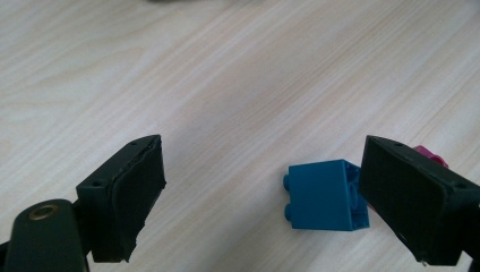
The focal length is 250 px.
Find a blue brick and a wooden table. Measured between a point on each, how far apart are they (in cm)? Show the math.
Blue brick: at (325, 196), depth: about 11.7 cm
Wooden table: at (226, 73), depth: about 16.1 cm
Gap across the image: about 8.5 cm
Depth gap = 16.1 - 11.7 = 4.4 cm
Distance = sqrt(gap across the image^2 + depth gap^2) = sqrt(8.5^2 + 4.4^2) = 9.6 cm
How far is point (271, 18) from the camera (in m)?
0.175
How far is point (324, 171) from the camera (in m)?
0.119
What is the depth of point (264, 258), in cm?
12.9
